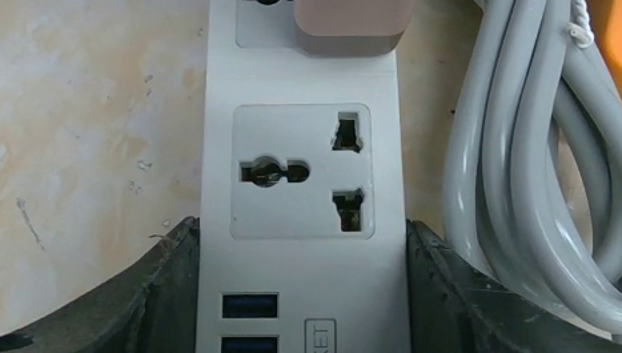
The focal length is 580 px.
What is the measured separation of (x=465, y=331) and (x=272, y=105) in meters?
0.07

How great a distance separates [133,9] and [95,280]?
87mm

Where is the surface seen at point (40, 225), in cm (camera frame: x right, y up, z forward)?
(-8.0, -1.4, 16.8)

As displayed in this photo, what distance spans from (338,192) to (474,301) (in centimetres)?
4.9

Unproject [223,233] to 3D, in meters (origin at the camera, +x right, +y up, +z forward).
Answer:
(-0.020, -0.013, 0.132)

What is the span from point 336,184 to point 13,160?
0.10 m

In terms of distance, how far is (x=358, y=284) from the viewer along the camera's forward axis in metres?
0.13

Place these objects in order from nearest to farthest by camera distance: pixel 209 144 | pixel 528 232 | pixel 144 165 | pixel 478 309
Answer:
1. pixel 478 309
2. pixel 528 232
3. pixel 209 144
4. pixel 144 165

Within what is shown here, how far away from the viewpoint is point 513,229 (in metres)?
0.12

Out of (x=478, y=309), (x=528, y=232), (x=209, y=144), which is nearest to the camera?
(x=478, y=309)

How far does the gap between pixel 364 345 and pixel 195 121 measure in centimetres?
8.6

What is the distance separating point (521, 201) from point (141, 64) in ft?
0.40

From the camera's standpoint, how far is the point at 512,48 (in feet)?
0.44

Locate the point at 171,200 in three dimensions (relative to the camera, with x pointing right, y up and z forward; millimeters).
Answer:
(-41, -7, 169)

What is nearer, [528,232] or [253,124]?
[528,232]

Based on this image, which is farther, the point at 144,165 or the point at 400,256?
the point at 144,165

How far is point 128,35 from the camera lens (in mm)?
183

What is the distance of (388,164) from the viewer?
13.8 centimetres

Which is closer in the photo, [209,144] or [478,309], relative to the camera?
[478,309]

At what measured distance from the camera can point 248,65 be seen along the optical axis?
0.462 feet

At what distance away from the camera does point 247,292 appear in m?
0.13

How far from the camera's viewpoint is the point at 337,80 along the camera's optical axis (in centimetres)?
14.1

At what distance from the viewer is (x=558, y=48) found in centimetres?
13.4
